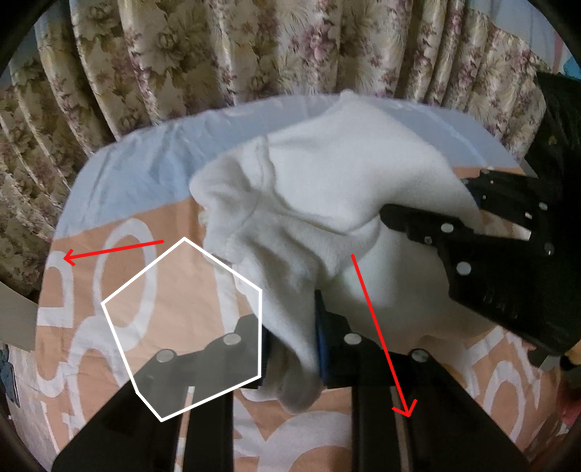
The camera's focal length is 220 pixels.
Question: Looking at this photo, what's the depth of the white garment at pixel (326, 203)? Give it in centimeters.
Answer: 13.3 cm or so.

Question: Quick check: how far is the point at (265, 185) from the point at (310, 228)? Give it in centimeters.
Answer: That's roughly 4.4 cm.

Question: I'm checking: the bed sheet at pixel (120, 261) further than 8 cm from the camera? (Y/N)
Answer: Y

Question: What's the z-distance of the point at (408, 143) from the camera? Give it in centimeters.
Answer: Roughly 13.1 cm from the viewpoint.

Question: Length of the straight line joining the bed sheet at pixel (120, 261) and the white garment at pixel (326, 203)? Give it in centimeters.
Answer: I get 23.1 cm.

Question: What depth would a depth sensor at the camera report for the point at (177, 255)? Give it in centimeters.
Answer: Depth: 20.5 cm.

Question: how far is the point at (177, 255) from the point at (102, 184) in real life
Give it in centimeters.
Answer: Estimated: 22.8 cm.

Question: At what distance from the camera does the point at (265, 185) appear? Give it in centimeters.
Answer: 14.2 cm, roughly.

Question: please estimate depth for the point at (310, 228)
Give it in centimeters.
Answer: Roughly 12.3 cm.

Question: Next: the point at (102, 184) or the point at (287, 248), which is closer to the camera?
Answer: The point at (287, 248) is closer.

